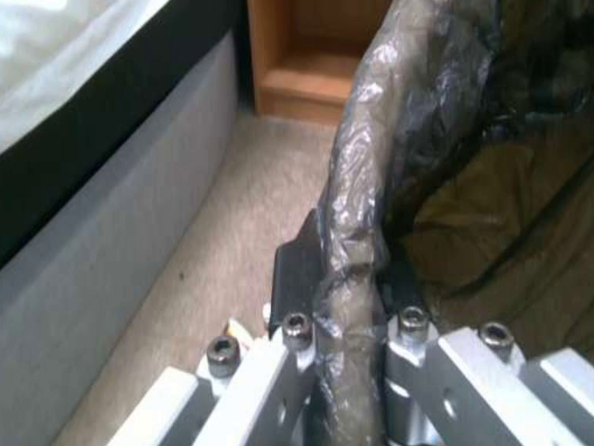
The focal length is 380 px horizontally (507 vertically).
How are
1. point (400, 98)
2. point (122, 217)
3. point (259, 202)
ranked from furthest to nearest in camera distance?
1. point (259, 202)
2. point (122, 217)
3. point (400, 98)

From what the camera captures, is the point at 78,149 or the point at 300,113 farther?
the point at 300,113

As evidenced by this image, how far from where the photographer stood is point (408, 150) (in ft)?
0.45

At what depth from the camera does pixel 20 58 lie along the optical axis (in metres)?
0.31

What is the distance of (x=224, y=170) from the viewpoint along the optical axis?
0.79 metres

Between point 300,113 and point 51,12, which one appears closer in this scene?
point 51,12

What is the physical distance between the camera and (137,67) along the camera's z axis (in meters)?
0.53

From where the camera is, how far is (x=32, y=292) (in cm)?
39.5

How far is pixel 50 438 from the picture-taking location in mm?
453

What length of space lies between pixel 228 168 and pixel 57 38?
1.520 ft

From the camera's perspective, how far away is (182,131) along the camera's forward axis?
62.1 cm

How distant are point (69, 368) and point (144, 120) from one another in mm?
267

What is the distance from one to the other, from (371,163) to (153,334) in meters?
0.52

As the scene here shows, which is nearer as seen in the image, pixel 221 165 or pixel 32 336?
pixel 32 336

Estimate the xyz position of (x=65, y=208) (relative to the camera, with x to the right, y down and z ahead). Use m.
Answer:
(-0.267, -0.012, 0.435)

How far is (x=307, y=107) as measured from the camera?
3.144 ft

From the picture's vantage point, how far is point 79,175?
1.473 feet

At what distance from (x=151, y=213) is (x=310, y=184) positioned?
31.2 cm

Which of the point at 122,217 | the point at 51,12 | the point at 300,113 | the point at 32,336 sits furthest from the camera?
the point at 300,113

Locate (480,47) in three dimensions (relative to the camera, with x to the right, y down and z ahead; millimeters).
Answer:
(70, -51, 144)

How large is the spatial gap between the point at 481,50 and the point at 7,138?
37.5 cm

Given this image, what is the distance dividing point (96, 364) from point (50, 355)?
80mm

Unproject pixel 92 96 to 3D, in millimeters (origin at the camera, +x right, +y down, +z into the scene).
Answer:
(-245, -113, 452)
